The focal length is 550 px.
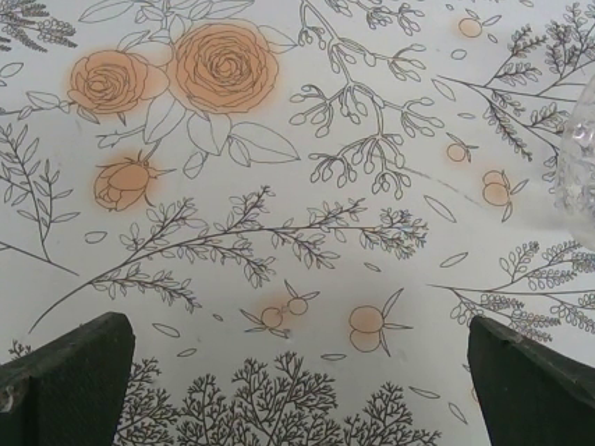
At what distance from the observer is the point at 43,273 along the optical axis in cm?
17.2

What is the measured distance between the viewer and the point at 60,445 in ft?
0.34

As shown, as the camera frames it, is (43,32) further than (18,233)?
Yes

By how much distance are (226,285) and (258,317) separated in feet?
0.05

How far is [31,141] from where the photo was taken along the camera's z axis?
18.7 centimetres

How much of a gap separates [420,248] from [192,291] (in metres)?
0.08

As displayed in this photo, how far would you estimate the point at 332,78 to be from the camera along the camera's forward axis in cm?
20.5

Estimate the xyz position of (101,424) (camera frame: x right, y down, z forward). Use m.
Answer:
(-0.046, 0.047, 0.124)

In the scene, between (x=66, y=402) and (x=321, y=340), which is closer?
(x=66, y=402)

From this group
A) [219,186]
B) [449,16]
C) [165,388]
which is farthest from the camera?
[449,16]

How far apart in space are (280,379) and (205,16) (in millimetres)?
137

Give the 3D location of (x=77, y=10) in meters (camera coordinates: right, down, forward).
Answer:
(-0.082, -0.079, 0.206)

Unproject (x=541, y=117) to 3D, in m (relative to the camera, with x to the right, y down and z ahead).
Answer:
(0.091, -0.039, 0.207)

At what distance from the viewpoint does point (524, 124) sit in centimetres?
20.6

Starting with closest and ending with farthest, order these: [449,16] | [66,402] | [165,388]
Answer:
[66,402] < [165,388] < [449,16]

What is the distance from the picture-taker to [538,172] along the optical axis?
0.20 metres

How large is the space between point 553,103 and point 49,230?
0.19m

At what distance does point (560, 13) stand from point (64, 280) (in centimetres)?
21.4

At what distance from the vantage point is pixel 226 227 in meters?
0.18

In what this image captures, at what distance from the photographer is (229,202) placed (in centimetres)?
18.5

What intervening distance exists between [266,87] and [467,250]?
0.301ft

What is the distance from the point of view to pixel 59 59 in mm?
198

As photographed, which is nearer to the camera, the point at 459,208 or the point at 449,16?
the point at 459,208
